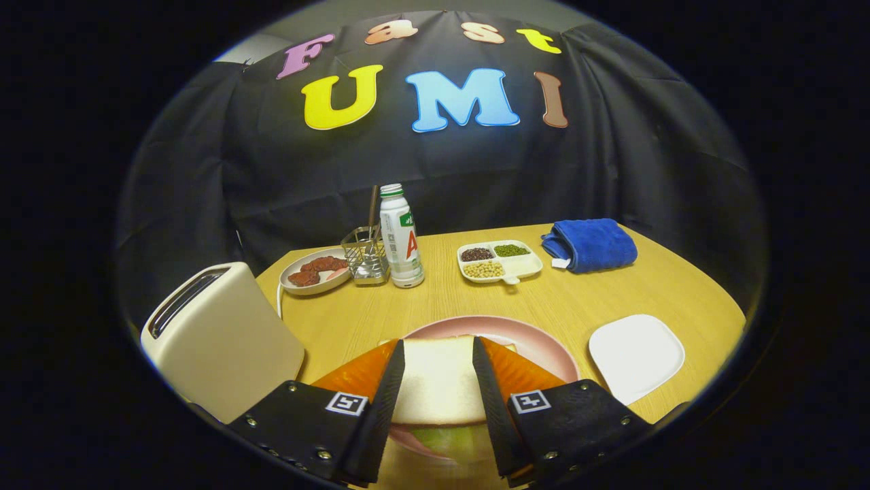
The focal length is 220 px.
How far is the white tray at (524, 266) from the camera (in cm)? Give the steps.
Real size: about 17.1 cm
Edge pixels: (457, 262), (542, 262)
Size in pixels = 542 - 457 = 85 px
Depth = focal length * real size / size in pixels = 220 * 17.1 / 85 = 44.3 cm
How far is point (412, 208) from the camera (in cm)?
70.9
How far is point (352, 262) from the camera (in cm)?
40.6
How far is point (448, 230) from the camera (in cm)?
74.8
